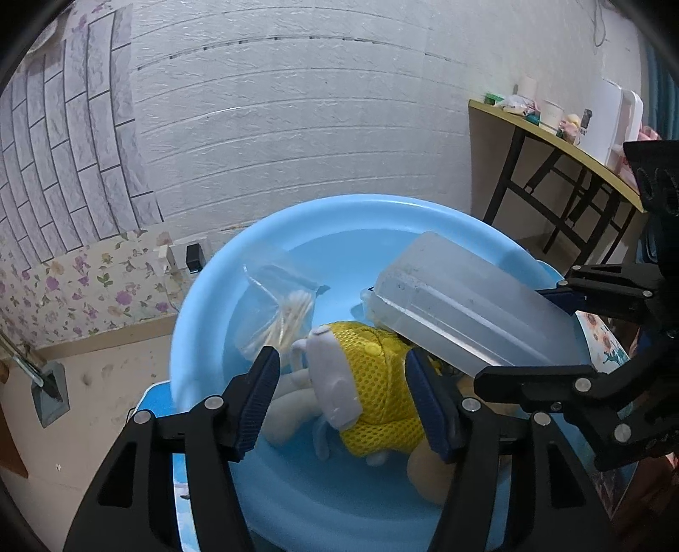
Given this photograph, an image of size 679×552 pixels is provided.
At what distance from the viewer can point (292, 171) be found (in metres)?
0.598

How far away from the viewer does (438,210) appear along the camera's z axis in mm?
213

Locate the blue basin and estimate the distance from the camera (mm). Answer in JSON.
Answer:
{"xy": [200, 305], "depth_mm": 129}

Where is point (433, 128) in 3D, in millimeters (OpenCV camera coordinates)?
(264, -449, 624)

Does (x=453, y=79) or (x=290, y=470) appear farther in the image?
(x=453, y=79)

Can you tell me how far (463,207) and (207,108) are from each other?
905mm

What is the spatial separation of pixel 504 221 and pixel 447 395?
130.4 centimetres

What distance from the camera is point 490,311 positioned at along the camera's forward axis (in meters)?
0.098

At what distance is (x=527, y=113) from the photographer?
0.480m

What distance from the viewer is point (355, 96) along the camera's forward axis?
0.502 metres

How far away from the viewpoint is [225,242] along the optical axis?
665 mm

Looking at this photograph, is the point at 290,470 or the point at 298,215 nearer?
the point at 290,470

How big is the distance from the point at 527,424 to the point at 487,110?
80.9cm

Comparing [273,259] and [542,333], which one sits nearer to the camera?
[542,333]

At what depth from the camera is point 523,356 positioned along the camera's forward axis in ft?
0.288

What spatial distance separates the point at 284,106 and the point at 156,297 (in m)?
0.680

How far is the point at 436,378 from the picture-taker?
0.291 feet

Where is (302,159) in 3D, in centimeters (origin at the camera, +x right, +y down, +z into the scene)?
(-9.6, -30.8, 58.4)
